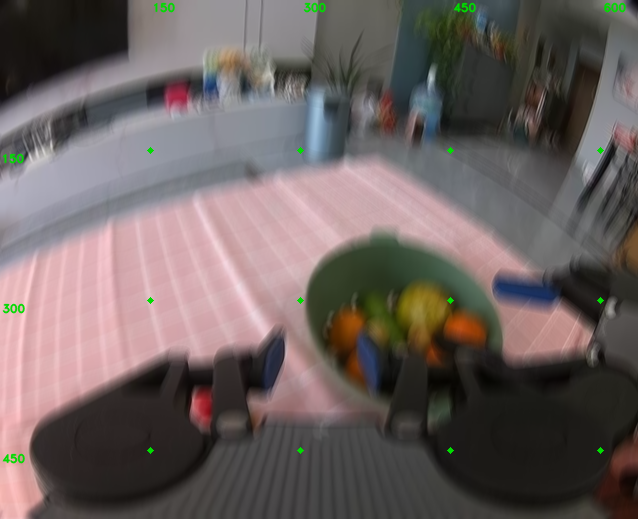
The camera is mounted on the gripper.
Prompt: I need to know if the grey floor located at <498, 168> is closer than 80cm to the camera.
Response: no

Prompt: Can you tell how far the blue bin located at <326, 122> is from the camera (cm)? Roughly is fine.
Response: About 145cm.

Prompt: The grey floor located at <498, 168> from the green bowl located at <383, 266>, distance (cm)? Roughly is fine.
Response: That's roughly 223cm.

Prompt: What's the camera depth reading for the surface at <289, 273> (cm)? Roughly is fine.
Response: Estimated at 40cm.

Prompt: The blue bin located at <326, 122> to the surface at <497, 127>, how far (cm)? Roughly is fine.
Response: approx 252cm

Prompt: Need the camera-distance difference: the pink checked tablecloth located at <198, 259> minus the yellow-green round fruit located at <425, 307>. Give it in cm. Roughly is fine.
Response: 10cm behind.

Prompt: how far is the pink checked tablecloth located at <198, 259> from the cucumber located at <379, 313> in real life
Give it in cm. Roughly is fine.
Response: Straight line: 26cm.

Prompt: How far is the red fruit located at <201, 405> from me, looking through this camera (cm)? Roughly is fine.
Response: That's 24cm.

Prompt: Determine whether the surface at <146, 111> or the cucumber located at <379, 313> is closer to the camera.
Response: The cucumber located at <379, 313> is in front.

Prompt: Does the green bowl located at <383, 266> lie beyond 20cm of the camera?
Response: yes

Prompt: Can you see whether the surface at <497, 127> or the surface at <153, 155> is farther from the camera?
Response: The surface at <497, 127> is further.

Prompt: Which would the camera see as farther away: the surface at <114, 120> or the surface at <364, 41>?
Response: I'd go with the surface at <364, 41>.

